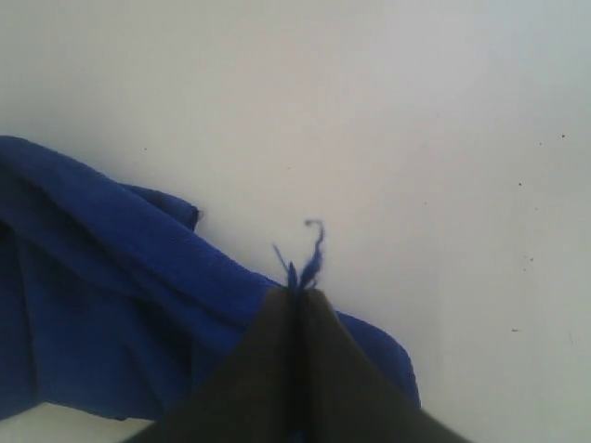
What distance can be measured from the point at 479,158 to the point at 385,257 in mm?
96

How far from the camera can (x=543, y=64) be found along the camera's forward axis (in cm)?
32.7

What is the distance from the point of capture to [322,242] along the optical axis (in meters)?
0.288

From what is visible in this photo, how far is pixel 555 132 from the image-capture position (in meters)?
0.319

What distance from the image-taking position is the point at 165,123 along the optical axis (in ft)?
0.950

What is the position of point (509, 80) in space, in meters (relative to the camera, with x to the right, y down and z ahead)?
(0.151, -0.100, 0.322)

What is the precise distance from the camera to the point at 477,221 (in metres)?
0.302

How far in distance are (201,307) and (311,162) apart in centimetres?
11.5

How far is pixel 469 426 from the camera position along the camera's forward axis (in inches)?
11.01

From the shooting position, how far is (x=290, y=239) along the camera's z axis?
28.6 cm

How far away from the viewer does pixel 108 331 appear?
25.1 centimetres

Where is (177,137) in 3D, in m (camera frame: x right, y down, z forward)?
(-0.075, -0.053, 0.289)

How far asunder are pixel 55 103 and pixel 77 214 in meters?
0.089

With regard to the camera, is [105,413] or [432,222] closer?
[105,413]

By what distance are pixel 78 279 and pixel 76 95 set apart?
0.385 feet

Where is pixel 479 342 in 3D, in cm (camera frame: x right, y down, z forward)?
(11.3, 7.4, 28.9)

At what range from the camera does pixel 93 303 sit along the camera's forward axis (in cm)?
25.2

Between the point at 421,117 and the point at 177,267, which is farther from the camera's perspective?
the point at 421,117

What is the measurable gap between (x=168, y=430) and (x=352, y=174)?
0.818 feet

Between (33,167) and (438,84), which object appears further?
(438,84)

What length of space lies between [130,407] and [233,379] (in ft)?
0.660
